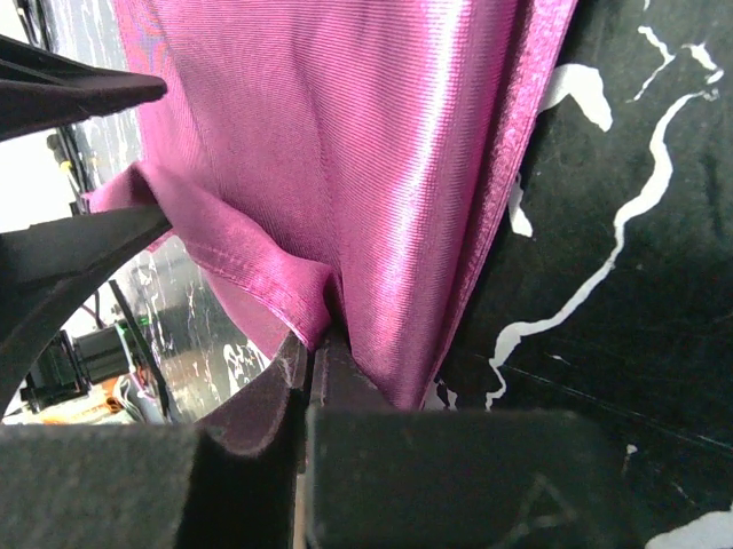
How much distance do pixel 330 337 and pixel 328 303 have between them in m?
0.011

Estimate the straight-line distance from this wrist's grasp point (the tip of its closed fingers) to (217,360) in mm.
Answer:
171

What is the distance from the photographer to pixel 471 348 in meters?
0.110

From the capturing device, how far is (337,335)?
13.4cm

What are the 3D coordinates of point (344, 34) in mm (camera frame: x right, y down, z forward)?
(-5, -51, 106)

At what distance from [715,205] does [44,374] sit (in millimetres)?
586

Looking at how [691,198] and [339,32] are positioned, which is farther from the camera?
[339,32]

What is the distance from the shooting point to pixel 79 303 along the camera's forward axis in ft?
0.619

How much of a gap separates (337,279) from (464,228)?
1.88 inches

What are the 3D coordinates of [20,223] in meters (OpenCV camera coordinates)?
(-0.513, -0.075, 0.704)

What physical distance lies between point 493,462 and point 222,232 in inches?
6.06

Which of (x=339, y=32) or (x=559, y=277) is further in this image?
(x=339, y=32)

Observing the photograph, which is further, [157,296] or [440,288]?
[157,296]

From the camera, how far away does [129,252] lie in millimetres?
202

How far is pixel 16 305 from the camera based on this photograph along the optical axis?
16.8 cm

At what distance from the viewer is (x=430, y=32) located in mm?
82

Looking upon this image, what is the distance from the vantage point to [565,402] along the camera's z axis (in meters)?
0.094

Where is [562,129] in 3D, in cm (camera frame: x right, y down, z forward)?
(3.0, -2.3, 7.9)

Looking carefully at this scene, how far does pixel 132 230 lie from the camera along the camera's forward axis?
0.678ft

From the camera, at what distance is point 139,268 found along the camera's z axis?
0.437 metres

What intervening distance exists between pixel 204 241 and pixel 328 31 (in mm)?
91

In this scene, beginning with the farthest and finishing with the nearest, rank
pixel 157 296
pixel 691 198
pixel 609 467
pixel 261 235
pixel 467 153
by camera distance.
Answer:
1. pixel 157 296
2. pixel 261 235
3. pixel 467 153
4. pixel 691 198
5. pixel 609 467

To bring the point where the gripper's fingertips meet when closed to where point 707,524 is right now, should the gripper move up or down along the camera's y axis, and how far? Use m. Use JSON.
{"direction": "down", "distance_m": 0.019}

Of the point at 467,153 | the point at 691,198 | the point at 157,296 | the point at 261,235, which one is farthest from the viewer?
the point at 157,296

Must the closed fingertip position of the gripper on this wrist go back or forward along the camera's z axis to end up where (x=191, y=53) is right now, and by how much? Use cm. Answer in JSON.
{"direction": "forward", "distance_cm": 3.0}

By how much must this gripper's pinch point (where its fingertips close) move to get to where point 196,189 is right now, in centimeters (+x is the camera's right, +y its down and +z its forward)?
(-5.6, -5.5, 5.6)
